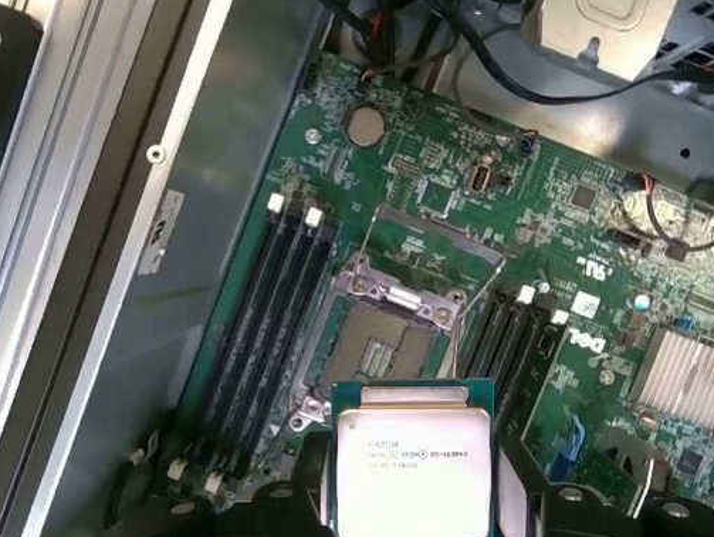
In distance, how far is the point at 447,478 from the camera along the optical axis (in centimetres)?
13.5

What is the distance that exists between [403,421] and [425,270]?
0.17m

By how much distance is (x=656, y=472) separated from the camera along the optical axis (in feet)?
0.77

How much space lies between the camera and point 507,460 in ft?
0.41

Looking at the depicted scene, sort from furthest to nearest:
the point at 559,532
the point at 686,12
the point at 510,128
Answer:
the point at 510,128, the point at 686,12, the point at 559,532

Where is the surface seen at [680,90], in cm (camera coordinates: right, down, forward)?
(17.8, -9.8, 30.1)

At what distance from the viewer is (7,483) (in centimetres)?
15.2

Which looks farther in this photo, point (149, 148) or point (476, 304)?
point (476, 304)

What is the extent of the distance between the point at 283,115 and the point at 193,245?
0.10 metres

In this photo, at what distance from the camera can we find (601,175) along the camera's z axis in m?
0.30

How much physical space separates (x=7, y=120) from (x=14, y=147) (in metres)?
0.01

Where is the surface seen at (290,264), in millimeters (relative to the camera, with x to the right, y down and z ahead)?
(-35, -2, 300)

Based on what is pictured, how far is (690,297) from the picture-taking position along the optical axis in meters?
0.30

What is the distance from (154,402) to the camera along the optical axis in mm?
278

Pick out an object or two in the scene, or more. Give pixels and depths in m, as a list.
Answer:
- cpu (408, 480): 0.135 m
- finned heatsink (684, 377): 0.289 m
- metal-framed socket (379, 341): 0.297 m

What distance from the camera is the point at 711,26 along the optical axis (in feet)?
0.82

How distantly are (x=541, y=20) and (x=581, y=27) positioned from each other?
0.051ft

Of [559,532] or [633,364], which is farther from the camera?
[633,364]
